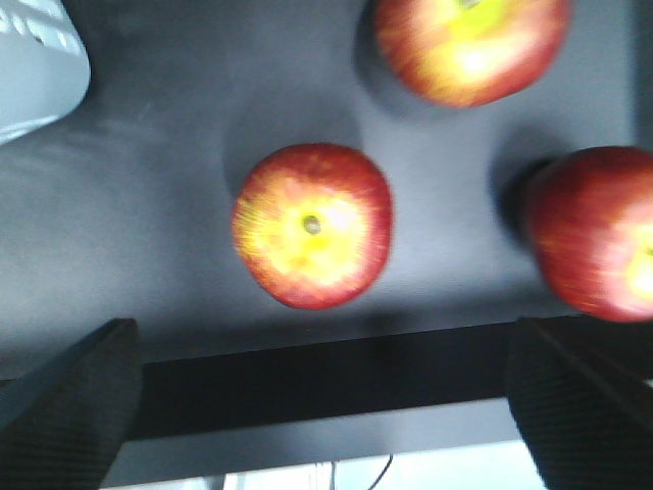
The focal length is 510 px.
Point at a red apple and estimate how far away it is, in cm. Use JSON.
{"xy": [588, 211], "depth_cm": 20.9}
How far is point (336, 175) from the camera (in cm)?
19.4
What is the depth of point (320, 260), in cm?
19.8
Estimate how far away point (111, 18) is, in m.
0.250
